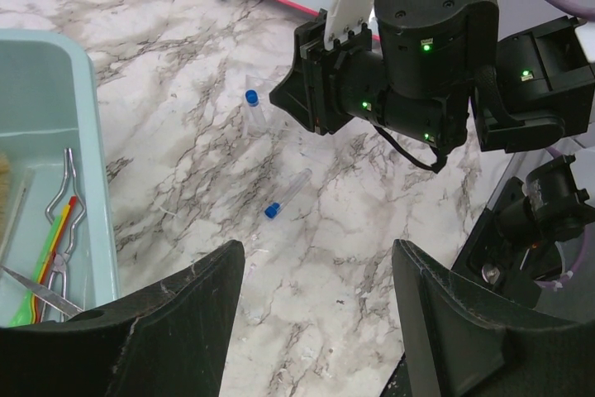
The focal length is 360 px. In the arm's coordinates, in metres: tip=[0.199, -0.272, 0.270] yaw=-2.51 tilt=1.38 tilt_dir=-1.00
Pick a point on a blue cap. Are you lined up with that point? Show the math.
Blue cap: at (271, 211)
Spot straight below the gripper: (250, 336)
Error right in the picture ≈ 0.008 m
Error up in the picture ≈ 0.137 m
Picture right, in the arm's axes = (cos(yaw), sin(yaw)) = (cos(-2.51), sin(-2.51)) = (-0.807, -0.590)
Picture up, in the arm's axes = (-sin(yaw), cos(yaw)) = (0.590, -0.807)
Move = error right × picture right + error up × picture up = 0.008 × (-0.807, -0.590) + 0.137 × (0.590, -0.807) = (0.074, -0.115) m
New position = tip + move = (0.199, -0.272) + (0.074, -0.115) = (0.273, -0.387) m
Distance to move = √(0.074² + (-0.115)²) = 0.137 m
Lined up (within 0.02 m)? 0.137 ≥ 0.02, so no
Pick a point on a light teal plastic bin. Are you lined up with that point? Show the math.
Light teal plastic bin: at (40, 102)
Spot straight below the gripper: (250, 336)
Error right in the picture ≈ -0.211 m
Error up in the picture ≈ 0.174 m
Picture right, in the arm's axes = (cos(yaw), sin(yaw)) = (cos(-2.51), sin(-2.51)) = (-0.807, -0.590)
Picture up, in the arm's axes = (-sin(yaw), cos(yaw)) = (0.590, -0.807)
Move = error right × picture right + error up × picture up = -0.211 × (-0.807, -0.590) + 0.174 × (0.590, -0.807) = (0.273, -0.016) m
New position = tip + move = (0.199, -0.272) + (0.273, -0.016) = (0.472, -0.288) m
Distance to move = √(0.273² + (-0.016)²) = 0.273 m
Lined up (within 0.02 m)? 0.273 ≥ 0.02, so no
